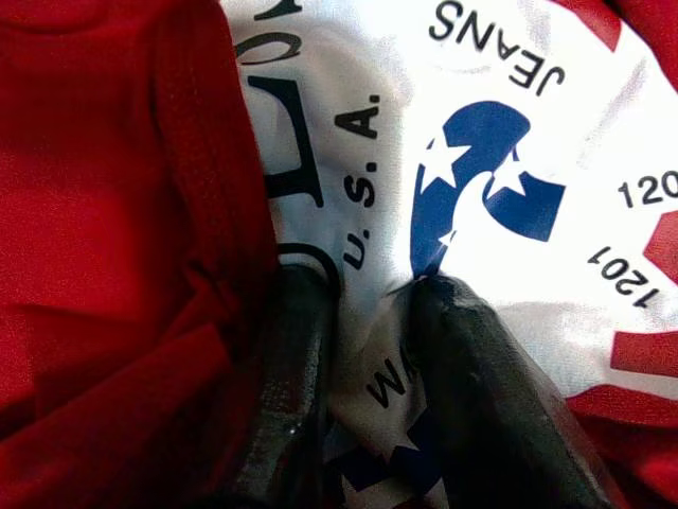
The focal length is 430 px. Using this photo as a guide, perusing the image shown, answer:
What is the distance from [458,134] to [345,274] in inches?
1.44

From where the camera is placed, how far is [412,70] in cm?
8.3

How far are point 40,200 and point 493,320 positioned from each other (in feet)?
0.30

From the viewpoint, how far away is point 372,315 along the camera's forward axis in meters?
0.09

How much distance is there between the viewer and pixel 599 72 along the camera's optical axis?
3.56 inches

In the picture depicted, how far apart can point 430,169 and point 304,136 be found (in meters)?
0.03

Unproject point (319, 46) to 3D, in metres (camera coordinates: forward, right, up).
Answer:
(0.082, -0.003, 0.039)

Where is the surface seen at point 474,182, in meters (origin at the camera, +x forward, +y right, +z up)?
(0.089, 0.029, 0.014)

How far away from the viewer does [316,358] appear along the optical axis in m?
0.07

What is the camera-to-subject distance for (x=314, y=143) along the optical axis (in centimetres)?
8.6

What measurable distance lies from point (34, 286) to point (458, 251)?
8.8 centimetres

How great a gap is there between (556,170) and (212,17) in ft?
0.26

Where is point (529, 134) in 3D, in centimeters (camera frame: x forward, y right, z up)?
(9.1, 4.2, 2.5)

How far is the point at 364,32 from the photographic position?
8.2 centimetres

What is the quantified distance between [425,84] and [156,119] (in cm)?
5.4

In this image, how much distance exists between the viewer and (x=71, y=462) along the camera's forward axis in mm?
70

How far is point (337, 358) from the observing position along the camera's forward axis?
91 mm

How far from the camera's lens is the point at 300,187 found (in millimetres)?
89
